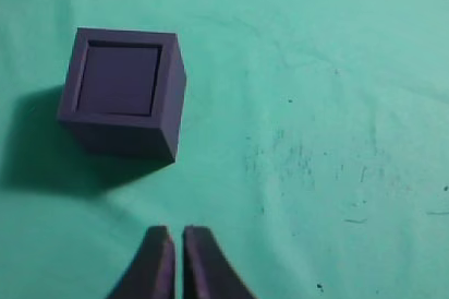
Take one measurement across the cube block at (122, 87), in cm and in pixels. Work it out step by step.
Actual span ~ 10.4 cm
Edges: (115, 154), (129, 30)
Apparent span = sqrt((129 - 115)**2 + (154 - 30)**2) = 125 px
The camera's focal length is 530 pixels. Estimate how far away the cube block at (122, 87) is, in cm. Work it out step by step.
Depth = focal length * actual span / apparent span = 530 * 10.4 / 125 = 44.1 cm
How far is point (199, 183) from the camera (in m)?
0.447
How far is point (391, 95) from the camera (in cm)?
45.5
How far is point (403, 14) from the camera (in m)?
0.483
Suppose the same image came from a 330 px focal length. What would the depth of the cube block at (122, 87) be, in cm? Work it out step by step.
Depth = focal length * actual span / apparent span = 330 * 10.4 / 125 = 27.5 cm
